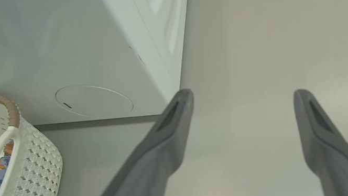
spatial distance the surface at (33,17) to the basket near (34,157) (millimeters) = 211
spatial distance the surface at (318,6) to the surface at (271,32) (millimeters) = 154
spatial distance the surface at (181,114) to the surface at (198,181) (millimeters) = 360
spatial distance the surface at (51,76) to the surface at (101,92) (millimeters) = 68
the surface at (33,17) or the surface at (51,76) farther away = surface at (51,76)
the basket near (34,157)-the surface at (181,114) closer to camera = surface at (181,114)
